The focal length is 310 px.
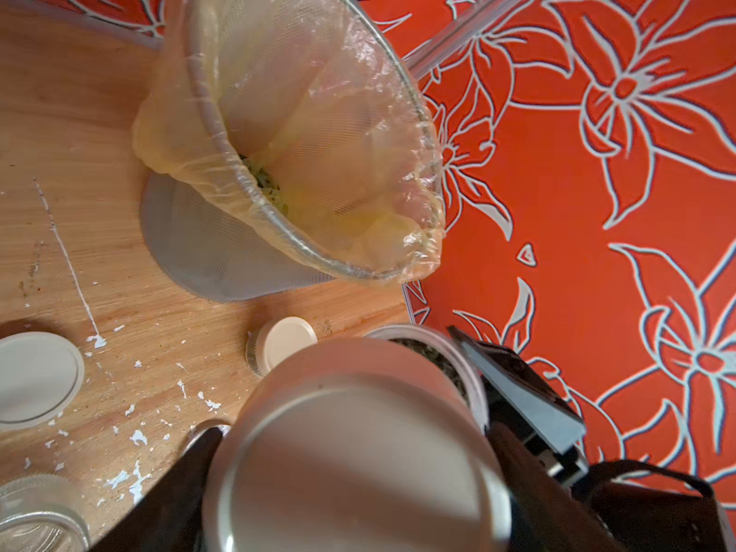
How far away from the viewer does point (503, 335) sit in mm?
684

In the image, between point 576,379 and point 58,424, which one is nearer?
point 58,424

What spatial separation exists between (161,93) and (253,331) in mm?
327

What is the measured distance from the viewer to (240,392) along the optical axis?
1.377ft

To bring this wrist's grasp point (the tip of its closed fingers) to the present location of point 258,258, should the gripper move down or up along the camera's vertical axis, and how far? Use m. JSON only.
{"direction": "up", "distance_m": 0.063}

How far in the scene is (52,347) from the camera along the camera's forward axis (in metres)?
0.28

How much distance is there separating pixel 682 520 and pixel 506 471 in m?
0.23

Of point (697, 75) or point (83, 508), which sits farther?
point (697, 75)

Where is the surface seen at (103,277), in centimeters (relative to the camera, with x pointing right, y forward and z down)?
(-29.8, 33.2, 0.1)

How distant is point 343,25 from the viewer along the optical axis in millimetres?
297

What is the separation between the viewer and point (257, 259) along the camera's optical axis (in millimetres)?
276

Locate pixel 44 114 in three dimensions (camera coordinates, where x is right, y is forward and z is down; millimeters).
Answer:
(-358, 319, -167)

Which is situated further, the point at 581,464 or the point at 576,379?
the point at 576,379

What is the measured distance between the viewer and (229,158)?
0.17 meters

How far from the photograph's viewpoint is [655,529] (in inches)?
8.64

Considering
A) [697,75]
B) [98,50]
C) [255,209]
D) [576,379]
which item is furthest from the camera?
[576,379]

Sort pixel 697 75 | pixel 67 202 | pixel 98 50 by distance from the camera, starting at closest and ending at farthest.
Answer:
pixel 67 202 → pixel 98 50 → pixel 697 75

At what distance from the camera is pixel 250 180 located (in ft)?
0.58

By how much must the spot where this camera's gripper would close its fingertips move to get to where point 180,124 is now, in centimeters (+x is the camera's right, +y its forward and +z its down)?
(-10.4, 7.5, -13.0)

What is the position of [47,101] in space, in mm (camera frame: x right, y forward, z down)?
(-359, 323, -182)

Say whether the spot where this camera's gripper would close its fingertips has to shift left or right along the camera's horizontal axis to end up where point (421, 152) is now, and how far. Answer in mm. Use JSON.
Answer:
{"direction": "right", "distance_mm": 60}

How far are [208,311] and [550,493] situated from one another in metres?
0.42

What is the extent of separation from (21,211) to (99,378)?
17.7 cm

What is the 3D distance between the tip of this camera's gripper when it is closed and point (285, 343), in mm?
317

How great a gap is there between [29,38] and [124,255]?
0.25 m

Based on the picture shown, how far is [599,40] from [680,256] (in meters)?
0.34

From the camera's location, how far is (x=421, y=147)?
0.33 metres
